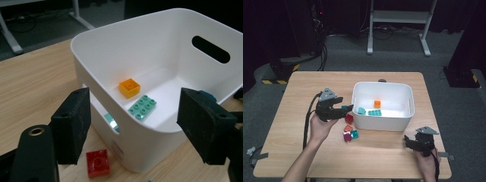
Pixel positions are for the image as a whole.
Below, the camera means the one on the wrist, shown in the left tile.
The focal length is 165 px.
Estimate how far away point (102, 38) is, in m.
0.251
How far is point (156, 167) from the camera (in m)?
0.261
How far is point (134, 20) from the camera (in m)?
0.271
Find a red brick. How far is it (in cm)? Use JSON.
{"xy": [98, 163], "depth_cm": 24.1}
